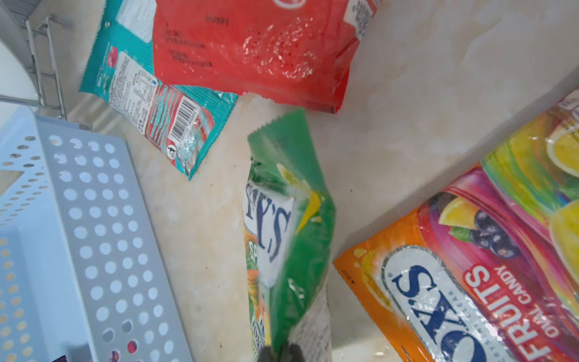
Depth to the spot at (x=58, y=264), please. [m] 0.331 meters
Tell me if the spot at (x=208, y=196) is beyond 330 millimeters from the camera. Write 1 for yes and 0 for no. 0
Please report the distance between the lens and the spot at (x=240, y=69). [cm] 16.6 centimeters
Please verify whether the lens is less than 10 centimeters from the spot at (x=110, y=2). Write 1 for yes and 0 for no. 0
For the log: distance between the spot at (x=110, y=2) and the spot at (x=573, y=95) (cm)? 32.7 centimeters
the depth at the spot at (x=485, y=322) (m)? 0.145 meters
